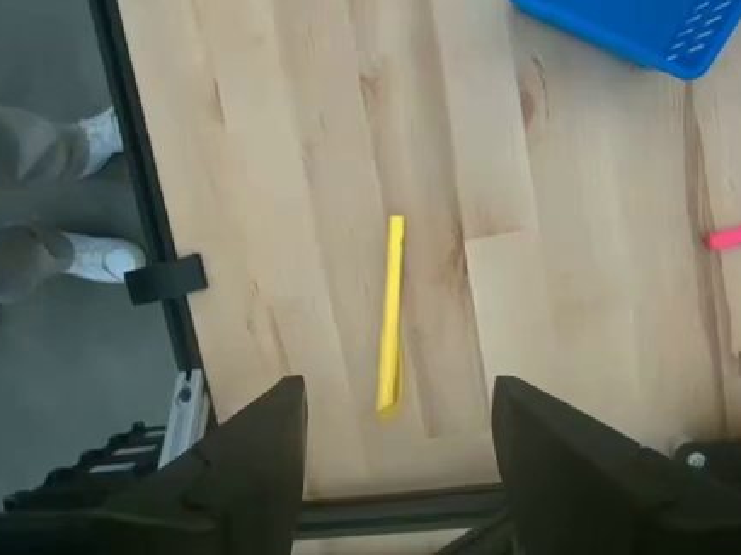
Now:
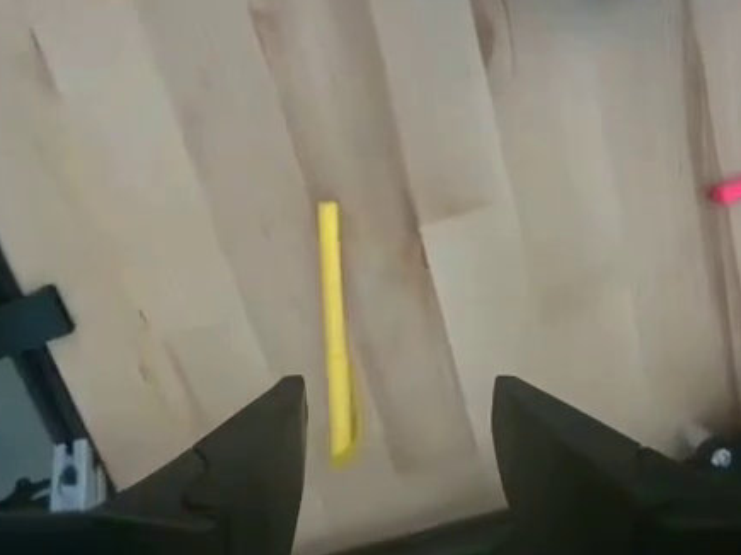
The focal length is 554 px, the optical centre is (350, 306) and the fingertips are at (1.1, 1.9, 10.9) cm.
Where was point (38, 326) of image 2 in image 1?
[182, 281]
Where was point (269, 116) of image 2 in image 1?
[363, 150]
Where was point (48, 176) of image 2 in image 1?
[208, 178]
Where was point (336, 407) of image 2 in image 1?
[384, 374]
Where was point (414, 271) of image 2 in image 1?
[457, 274]
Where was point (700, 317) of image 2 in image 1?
[693, 343]
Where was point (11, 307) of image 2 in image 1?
[166, 265]
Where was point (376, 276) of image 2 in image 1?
[428, 275]
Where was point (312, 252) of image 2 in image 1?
[382, 252]
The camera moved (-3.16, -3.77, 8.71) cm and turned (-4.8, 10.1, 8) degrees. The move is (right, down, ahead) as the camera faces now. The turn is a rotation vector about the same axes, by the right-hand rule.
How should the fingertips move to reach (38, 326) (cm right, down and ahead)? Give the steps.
Match in image 1: (182, 281)
Lens distortion: small
Without the rotation = (182, 281) rotated by (4.8, -10.1, -8) degrees = (62, 263)
Parallax in y = 263 - 326 = -63 px
Pixels from centre = 263 - 306 = -43 px
Depth = (focal length * move down - pixels from centre * move ahead) / parallax = (554 * (-3.77) - (-43) * 8.71) / (-63) = (-2088.58 - (-374.53)) / (-63) = -1714.05 / (-63) = 27.2 cm
Right of the camera = (x - centre x) * depth / focal length = (38 - 350) * 27.2 / 554 = -15.3 cm
Down from the camera = (y - centre y) * depth / focal length = (326 - 306) * 27.2 / 554 = 1.0 cm
From the fingertips = (right, down, depth) - fingertips = (-15.3, 1.0, 27.2) - (1.1, 1.9, 10.9) = (-16.4, -0.9, 16.3) cm
Between the fingers? no
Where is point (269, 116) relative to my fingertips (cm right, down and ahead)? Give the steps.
Match in image 1: (363, 150)
Lens distortion: small
Without the rotation = (363, 150) rotated by (4.8, -10.1, -8) degrees = (238, 102)
Parallax in x = 238 - 269 = -31 px
Pixels from centre = 238 - 350 = -112 px
Depth = (focal length * move right - pixels from centre * move ahead) / parallax = (554 * (-3.16) - (-112) * 8.71) / (-31) = (-1750.64 - (-975.52)) / (-31) = -775.12 / (-31) = 25.0 cm
Right of the camera = (x - centre x) * depth / focal length = (269 - 350) * 25.0 / 554 = -3.7 cm
Down from the camera = (y - centre y) * depth / focal length = (116 - 306) * 25.0 / 554 = -8.6 cm
From the fingertips = (right, down, depth) - fingertips = (-3.7, -8.6, 25.0) - (1.1, 1.9, 10.9) = (-4.8, -10.5, 14.1) cm
Between the fingers? no
